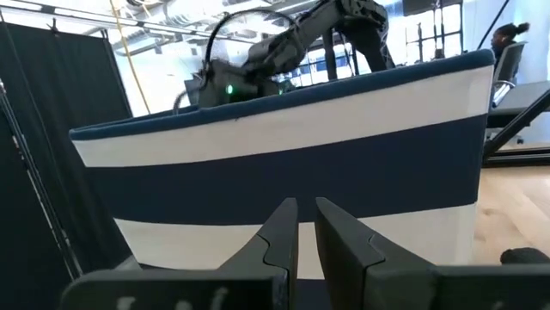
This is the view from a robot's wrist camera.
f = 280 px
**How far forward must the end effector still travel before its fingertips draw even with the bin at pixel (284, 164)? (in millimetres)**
92 millimeters

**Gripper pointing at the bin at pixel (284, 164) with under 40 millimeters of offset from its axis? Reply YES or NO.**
YES

